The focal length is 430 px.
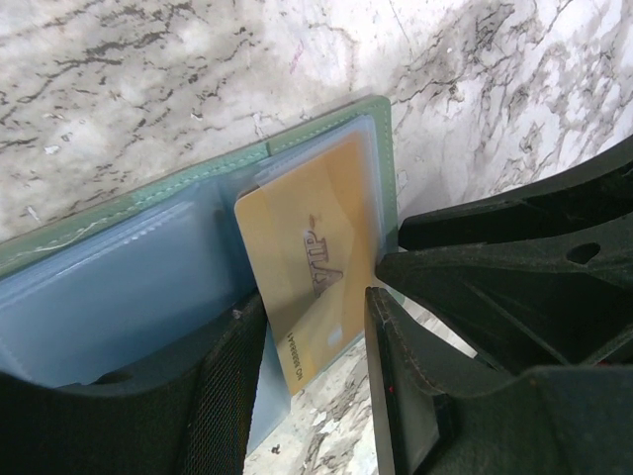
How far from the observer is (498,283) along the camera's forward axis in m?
0.15

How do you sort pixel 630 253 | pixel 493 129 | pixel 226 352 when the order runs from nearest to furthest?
pixel 226 352 → pixel 630 253 → pixel 493 129

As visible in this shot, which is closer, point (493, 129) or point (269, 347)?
point (269, 347)

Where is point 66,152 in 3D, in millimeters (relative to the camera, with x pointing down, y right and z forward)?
(-21, -61, 107)

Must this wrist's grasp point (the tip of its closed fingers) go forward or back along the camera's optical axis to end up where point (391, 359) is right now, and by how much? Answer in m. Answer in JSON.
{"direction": "back", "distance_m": 0.059}

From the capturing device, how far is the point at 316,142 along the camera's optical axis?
0.15 m

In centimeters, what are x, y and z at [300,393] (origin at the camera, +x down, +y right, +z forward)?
(6.8, -0.7, 18.5)

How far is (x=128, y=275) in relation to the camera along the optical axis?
12.1 centimetres

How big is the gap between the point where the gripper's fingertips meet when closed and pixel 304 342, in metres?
0.03

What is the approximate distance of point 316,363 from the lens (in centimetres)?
18.0

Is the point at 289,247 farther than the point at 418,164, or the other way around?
the point at 418,164

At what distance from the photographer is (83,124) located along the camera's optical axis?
0.354 feet

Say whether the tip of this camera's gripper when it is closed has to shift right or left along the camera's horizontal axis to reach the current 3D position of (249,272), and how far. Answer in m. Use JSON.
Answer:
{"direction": "left", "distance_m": 0.023}

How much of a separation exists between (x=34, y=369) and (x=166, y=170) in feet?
0.20

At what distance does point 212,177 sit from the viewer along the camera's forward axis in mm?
133

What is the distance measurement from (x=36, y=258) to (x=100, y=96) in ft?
0.14

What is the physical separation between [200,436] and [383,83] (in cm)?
14.6

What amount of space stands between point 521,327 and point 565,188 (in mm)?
53

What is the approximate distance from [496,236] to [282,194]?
93 millimetres

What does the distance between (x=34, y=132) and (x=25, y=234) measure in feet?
0.08

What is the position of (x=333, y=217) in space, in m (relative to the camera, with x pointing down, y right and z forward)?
(-0.008, 0.007, 0.163)

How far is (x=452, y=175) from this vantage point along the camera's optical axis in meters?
0.22

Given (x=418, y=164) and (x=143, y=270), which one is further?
(x=418, y=164)

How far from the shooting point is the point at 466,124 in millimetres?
220

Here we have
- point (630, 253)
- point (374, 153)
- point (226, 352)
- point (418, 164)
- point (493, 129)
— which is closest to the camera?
point (226, 352)

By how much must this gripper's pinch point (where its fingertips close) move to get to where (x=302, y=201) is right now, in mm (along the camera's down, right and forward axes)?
(-33, -5, 1)

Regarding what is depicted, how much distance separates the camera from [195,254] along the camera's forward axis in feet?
0.44
